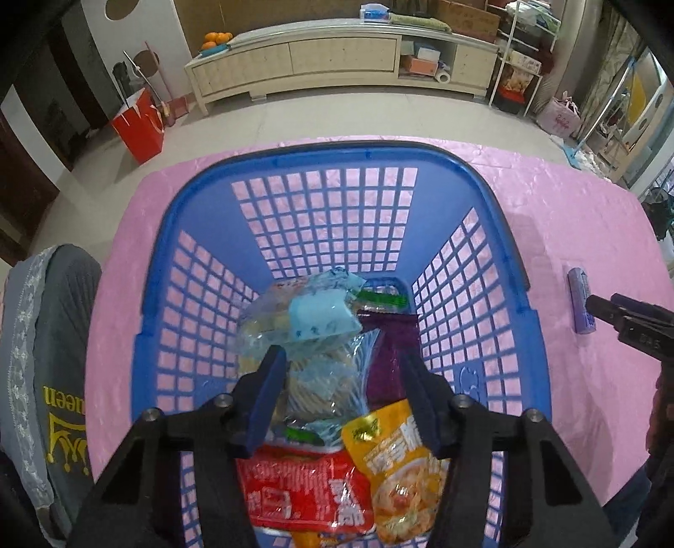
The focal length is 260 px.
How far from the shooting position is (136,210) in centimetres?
28.4

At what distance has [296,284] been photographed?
0.194m

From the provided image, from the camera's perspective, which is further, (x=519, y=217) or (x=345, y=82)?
(x=345, y=82)

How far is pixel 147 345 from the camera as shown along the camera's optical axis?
8.8cm

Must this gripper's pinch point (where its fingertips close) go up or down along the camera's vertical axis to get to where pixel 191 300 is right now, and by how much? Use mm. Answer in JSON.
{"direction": "up", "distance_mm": 25}

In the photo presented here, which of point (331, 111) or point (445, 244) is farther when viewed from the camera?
point (331, 111)

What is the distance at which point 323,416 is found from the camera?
156mm

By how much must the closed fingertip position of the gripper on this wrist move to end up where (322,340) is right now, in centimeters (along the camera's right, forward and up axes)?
(-0.9, 0.8, 0.3)

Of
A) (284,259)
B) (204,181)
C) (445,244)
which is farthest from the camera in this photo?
(284,259)

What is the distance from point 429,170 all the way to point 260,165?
9.4cm

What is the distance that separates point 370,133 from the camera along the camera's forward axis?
0.950 m

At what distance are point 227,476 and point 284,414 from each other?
12.7 cm

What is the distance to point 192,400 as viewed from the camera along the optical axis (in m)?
0.112

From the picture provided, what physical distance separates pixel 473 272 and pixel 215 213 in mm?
152

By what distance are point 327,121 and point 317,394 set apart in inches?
45.33

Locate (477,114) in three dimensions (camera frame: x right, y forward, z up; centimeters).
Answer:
(74.8, 104.3, 92.1)

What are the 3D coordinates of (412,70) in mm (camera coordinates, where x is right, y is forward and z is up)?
(383, 991, 1128)

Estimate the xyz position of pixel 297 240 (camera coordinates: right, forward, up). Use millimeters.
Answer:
(-31, 184, 31)

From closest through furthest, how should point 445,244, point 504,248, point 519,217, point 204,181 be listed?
point 504,248 → point 204,181 → point 445,244 → point 519,217

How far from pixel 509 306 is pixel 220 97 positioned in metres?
1.576

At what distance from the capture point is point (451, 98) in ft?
3.599

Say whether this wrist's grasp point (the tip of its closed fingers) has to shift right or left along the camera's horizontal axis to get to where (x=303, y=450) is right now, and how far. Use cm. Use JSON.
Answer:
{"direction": "left", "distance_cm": 2.1}

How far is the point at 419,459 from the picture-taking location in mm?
118

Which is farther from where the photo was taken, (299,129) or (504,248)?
(299,129)

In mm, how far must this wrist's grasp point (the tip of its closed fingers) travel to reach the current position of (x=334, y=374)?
37

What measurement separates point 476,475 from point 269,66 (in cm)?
149.3

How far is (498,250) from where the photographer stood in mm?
102
